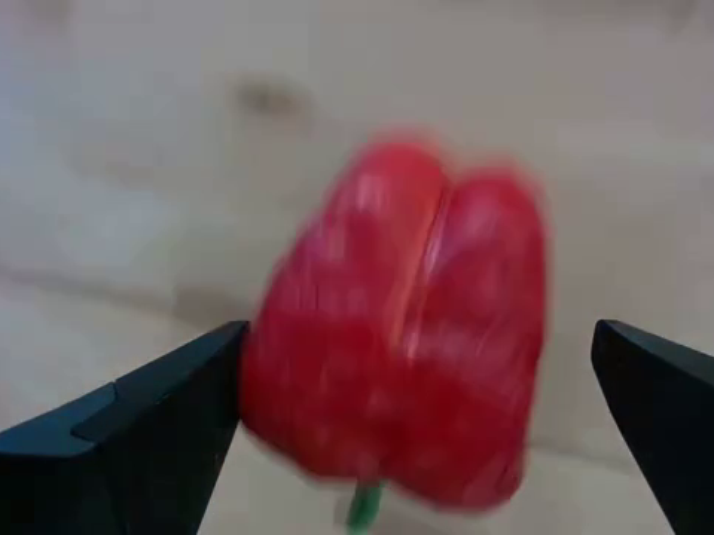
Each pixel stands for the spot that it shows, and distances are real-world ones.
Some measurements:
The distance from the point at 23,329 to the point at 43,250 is 33 mm.
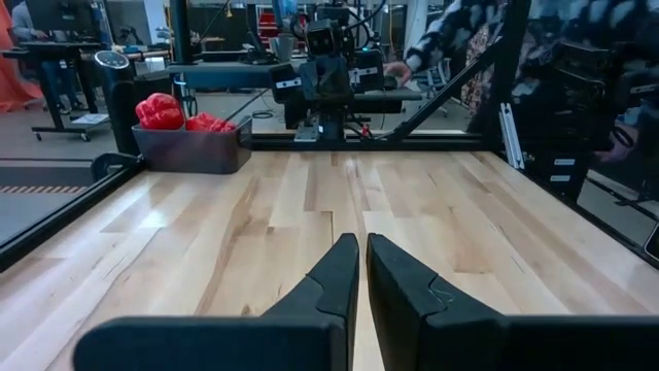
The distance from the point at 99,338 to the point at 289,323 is 20 mm.
